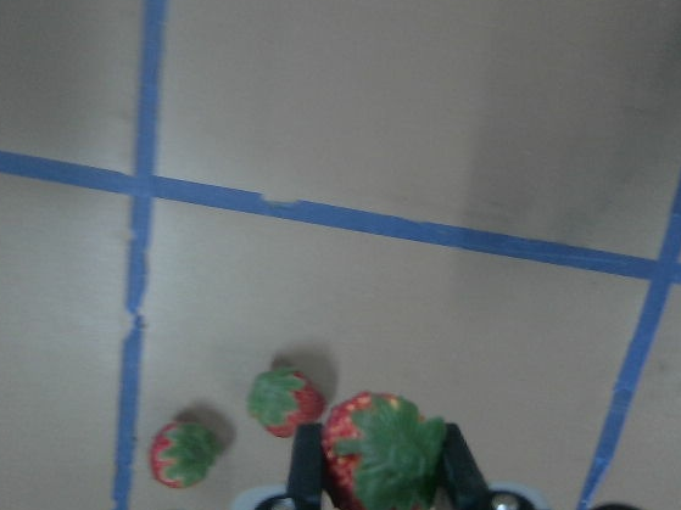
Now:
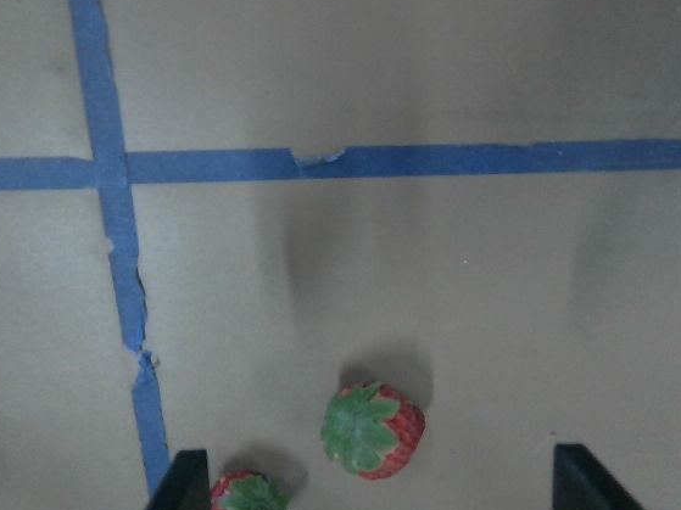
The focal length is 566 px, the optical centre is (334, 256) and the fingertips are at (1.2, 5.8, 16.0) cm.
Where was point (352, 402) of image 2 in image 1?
[273, 375]
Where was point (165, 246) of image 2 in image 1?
[167, 243]
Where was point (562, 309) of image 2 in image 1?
[434, 344]
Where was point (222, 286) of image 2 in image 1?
[200, 278]
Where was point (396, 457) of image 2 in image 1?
[295, 419]
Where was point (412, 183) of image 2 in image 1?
[338, 232]
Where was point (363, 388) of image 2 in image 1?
[283, 368]
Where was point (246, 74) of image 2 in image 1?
[241, 141]
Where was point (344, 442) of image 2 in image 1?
[261, 401]
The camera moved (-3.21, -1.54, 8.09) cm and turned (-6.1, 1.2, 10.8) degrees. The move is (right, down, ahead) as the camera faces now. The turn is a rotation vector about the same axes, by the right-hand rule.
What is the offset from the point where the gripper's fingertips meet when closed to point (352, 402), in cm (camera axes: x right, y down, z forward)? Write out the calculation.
Match in image 1: (273, 375)
Lens distortion: small
Without the rotation = (273, 375) rotated by (6.1, -1.2, -10.8) degrees = (280, 324)
Disparity in y = 324 − 402 = -78 px
Pixels from centre = 324 − 256 = 68 px
Depth = (focal length × move down − pixels from centre × move ahead) ÷ disparity = (566 × (-1.54) − 68 × 8.09) ÷ (-78) = (-871.64 − 550.12) ÷ (-78) = -1421.76 ÷ (-78) = 18.2 cm
Right of the camera = (x − centre x) × depth ÷ focal length = (352 − 334) × 18.2 ÷ 566 = 0.6 cm
Down from the camera = (y − centre y) × depth ÷ focal length = (402 − 256) × 18.2 ÷ 566 = 4.7 cm
From the fingertips = (right, down, depth) − fingertips = (0.6, 4.7, 18.2) − (1.2, 5.8, 16.0) = (-0.6, -1.1, 2.2) cm
Would the fingertips close on that exact spot? no
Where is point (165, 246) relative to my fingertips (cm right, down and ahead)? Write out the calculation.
Match in image 1: (167, 243)
Lens distortion: small
Without the rotation = (167, 243) rotated by (6.1, -1.2, -10.8) degrees = (148, 216)
Disparity in y = 216 − 246 = -30 px
Pixels from centre = 216 − 256 = -40 px
Depth = (focal length × move down − pixels from centre × move ahead) ÷ disparity = (566 × (-1.54) − (-40) × 8.09) ÷ (-30) = (-871.64 − (-323.6)) ÷ (-30) = -548.04 ÷ (-30) = 18.3 cm
Right of the camera = (x − centre x) × depth ÷ focal length = (165 − 334) × 18.3 ÷ 566 = -5.5 cm
Down from the camera = (y − centre y) × depth ÷ focal length = (246 − 256) × 18.3 ÷ 566 = -0.3 cm
From the fingertips = (right, down, depth) − fingertips = (-5.5, -0.3, 18.3) − (1.2, 5.8, 16.0) = (-6.7, -6.1, 2.3) cm
Would the fingertips close on that exact spot? no
